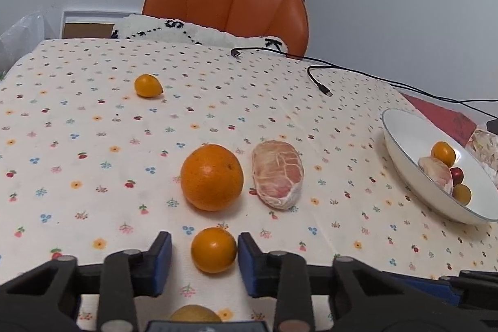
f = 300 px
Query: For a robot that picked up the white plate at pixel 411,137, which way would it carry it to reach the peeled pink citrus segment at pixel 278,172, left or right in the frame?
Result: left
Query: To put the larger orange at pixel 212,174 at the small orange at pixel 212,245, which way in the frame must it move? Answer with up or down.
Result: down
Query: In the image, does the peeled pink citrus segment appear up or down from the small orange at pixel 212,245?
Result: up
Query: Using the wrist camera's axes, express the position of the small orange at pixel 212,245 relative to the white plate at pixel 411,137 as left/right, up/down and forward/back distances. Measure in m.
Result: 0.277 left; 0.082 down; 0.192 back
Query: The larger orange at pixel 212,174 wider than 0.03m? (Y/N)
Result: Y
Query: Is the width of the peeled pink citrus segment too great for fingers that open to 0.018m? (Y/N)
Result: Y
